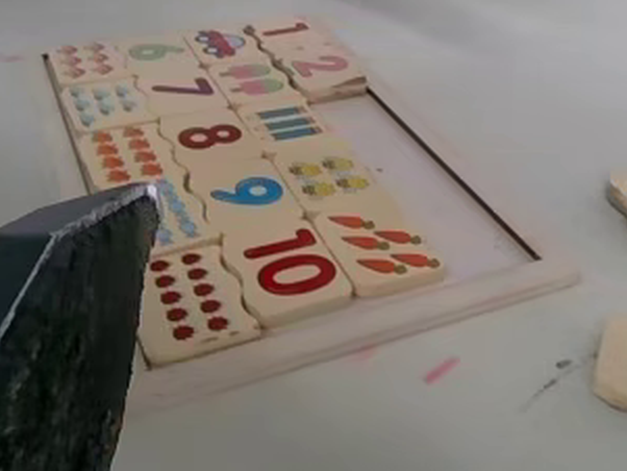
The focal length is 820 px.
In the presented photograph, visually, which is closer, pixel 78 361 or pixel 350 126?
pixel 78 361

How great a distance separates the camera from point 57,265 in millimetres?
76

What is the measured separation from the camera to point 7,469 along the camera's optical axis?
0.067 meters

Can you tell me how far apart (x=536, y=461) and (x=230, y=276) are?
0.090 metres

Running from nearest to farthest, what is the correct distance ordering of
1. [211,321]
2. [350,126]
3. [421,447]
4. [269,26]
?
1. [421,447]
2. [211,321]
3. [350,126]
4. [269,26]

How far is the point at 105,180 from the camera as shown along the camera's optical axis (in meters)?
0.257

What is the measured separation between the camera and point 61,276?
0.252ft

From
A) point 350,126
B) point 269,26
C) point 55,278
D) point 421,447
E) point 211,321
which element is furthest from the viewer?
point 269,26

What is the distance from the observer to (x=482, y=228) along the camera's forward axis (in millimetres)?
248

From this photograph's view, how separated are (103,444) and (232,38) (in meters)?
0.278

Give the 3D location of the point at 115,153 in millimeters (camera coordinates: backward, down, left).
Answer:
(-270, -27, 64)

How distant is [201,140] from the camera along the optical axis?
0.277 meters

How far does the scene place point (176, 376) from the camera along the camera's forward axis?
0.198 m

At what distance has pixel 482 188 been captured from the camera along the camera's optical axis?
0.264 metres

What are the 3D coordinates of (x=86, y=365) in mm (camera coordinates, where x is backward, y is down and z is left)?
(-83, 13, 22)

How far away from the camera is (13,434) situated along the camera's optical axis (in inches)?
2.67

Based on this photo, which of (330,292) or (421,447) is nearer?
(421,447)

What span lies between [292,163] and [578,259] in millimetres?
94

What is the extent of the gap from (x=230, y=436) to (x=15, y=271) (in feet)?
0.396

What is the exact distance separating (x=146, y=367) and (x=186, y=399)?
0.045ft

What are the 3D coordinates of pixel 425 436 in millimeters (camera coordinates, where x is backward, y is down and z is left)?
(-187, 45, -25)

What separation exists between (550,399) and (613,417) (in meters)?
0.015

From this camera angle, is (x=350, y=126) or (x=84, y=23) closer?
(x=350, y=126)
